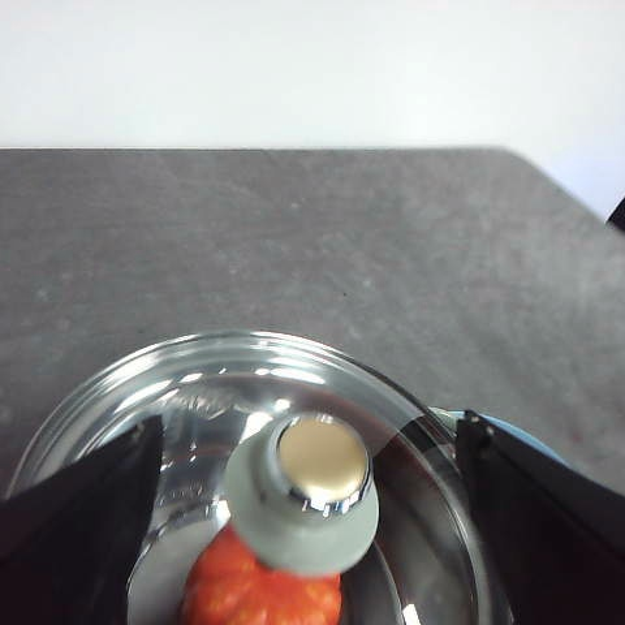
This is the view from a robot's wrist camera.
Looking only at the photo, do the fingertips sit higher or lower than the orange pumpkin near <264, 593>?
higher

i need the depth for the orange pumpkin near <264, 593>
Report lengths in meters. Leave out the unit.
0.267

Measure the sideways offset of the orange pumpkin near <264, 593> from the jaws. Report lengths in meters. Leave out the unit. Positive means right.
-0.021

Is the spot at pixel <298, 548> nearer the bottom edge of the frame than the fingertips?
yes

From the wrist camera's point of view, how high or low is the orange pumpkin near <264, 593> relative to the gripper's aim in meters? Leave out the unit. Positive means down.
+0.140

